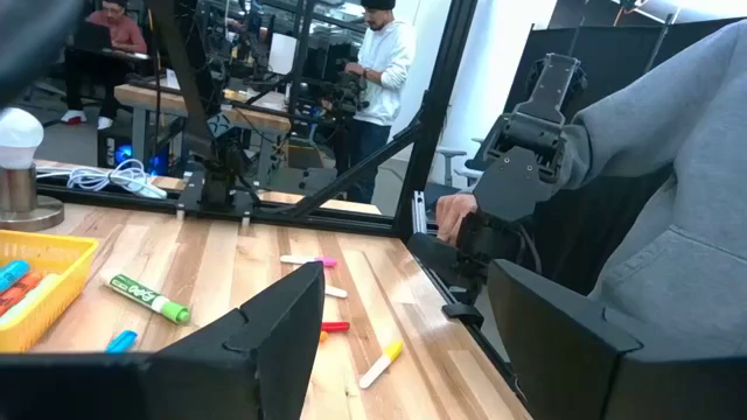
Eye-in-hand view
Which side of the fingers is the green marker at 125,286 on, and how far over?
Maybe 11.6 in to the left.

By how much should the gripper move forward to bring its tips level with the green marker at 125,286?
Looks like 10.7 in.

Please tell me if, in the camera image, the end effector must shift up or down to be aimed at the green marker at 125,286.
Down, in the camera frame.

